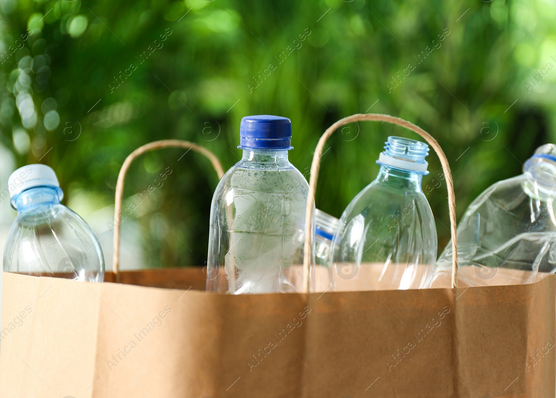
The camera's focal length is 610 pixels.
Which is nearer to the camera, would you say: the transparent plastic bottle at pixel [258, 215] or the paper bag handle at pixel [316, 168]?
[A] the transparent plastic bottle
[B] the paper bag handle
B
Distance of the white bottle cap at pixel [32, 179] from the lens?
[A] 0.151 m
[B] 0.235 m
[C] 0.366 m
C
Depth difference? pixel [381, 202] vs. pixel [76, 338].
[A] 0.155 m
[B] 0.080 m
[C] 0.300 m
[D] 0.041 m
B
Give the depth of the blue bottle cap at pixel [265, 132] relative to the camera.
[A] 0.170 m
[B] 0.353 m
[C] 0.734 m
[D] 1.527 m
B
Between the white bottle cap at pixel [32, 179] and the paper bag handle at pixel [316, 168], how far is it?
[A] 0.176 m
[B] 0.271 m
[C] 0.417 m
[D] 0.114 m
A
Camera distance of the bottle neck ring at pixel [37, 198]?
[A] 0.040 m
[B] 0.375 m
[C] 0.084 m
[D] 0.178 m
B
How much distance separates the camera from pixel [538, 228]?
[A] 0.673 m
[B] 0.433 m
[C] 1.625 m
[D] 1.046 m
B
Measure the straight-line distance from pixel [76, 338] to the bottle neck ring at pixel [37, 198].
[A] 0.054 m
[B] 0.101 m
B
